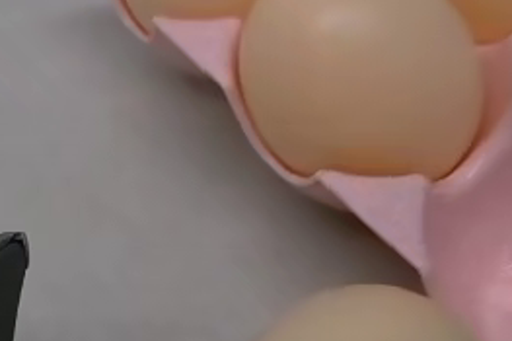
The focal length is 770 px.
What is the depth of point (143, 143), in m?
0.14
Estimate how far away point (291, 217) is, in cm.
13.7
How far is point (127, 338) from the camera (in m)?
0.12
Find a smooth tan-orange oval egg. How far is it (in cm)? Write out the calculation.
Position in the image: (357, 57)
Opposite edges: (238, 62), (479, 69)
Size in the image = √((479 - 238)² + (69 - 62)²) = 241 px
Physical size ≈ 3.8 cm
Distance = focal length × physical size / size in the image = 770 × 3.8 / 241 = 12.1 cm
